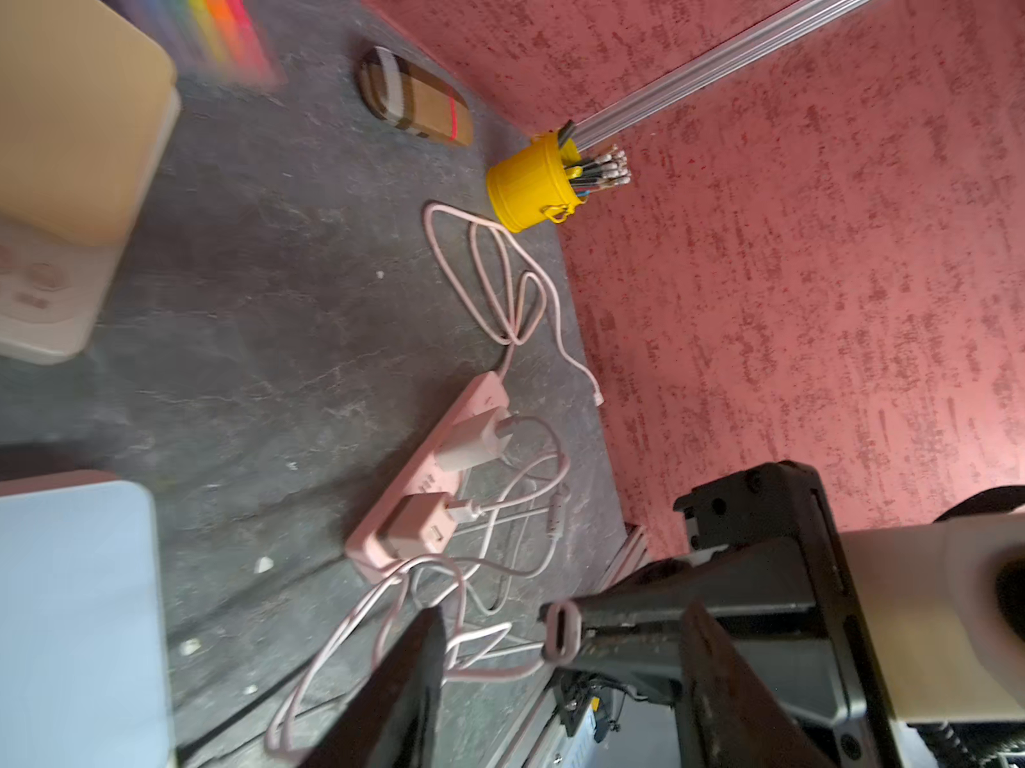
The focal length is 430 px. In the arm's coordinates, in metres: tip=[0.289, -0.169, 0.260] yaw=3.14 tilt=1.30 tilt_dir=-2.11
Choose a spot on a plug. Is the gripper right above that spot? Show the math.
Plug: at (560, 630)
Going straight down, the gripper lands at: (128, 632)
Offset right in the picture ≈ 0.022 m
Offset up in the picture ≈ 0.000 m
Picture right, in the arm's axes = (cos(yaw), sin(yaw)) = (cos(3.14), sin(3.14)) = (-1.000, 0.002)
Picture up, in the arm's axes = (-sin(yaw), cos(yaw)) = (-0.002, -1.000)
Move = offset right · picture right + offset up · picture up = 0.022 · (-1.000, 0.002) + 0.000 · (-0.002, -1.000) = (-0.022, 0.000) m
Goal = tip + move = (0.289, -0.169) + (-0.022, 0.000) = (0.267, -0.169) m
Length of the move = √((-0.022)² + 0.000²) = 0.022 m
Lined up (within 0.02 m)? 0.022 ≥ 0.02, so no
